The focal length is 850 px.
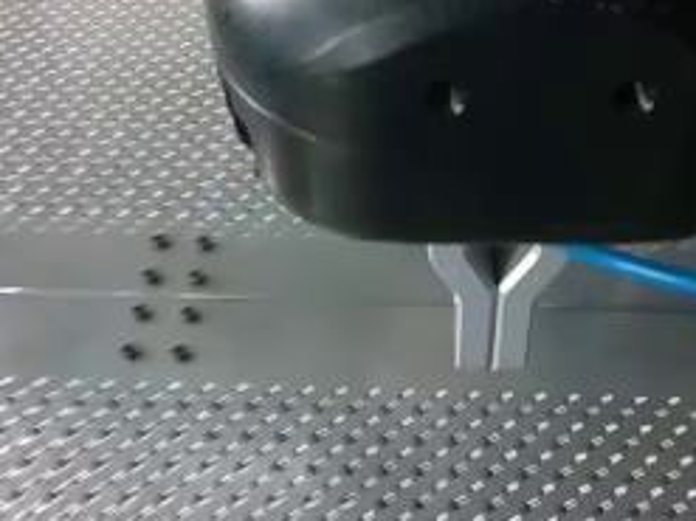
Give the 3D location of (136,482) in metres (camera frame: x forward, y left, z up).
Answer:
(0.482, 0.117, -0.124)

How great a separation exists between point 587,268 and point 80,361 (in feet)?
1.078

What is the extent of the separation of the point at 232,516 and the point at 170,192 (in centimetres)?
25.6

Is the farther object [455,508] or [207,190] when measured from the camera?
[207,190]

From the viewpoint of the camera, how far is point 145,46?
0.740 meters

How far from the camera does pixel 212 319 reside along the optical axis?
0.552 m

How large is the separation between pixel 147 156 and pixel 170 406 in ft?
0.721

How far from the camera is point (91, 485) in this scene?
48.3 cm

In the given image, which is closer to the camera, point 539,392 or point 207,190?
point 539,392

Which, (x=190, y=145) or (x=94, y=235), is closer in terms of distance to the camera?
(x=94, y=235)

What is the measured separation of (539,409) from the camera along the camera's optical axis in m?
0.496

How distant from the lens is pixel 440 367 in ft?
1.701

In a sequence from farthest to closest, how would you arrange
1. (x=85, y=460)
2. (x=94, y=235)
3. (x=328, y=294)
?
(x=94, y=235) > (x=328, y=294) > (x=85, y=460)

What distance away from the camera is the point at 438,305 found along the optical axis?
54.9 cm

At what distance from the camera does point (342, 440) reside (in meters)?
0.490

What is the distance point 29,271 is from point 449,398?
0.953 ft

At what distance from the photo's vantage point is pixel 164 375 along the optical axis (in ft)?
1.728

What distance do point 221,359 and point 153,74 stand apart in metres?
0.289

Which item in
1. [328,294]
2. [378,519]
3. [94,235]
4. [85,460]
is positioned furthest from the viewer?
[94,235]

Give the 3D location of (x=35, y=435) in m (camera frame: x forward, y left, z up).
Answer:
(0.508, 0.179, -0.101)

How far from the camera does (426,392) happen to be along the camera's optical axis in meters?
0.507

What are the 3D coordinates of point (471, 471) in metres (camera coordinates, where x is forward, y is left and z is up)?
(0.472, -0.070, -0.119)

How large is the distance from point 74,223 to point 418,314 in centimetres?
24.8
